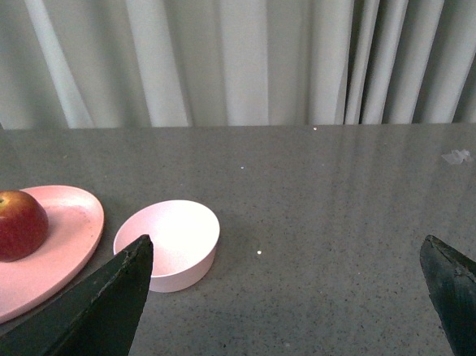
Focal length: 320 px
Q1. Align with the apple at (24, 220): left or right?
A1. left

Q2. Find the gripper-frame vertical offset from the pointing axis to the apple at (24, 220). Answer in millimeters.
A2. 176 down

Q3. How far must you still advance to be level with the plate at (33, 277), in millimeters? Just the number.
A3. 183

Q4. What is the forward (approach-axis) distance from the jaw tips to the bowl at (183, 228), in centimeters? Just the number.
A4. 26.0

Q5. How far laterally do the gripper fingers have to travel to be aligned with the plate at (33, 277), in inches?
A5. 10.7 left

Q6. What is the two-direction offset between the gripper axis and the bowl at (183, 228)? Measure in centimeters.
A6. 11.2 left, then 21.2 down

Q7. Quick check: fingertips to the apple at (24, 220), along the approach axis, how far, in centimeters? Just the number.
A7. 23.0

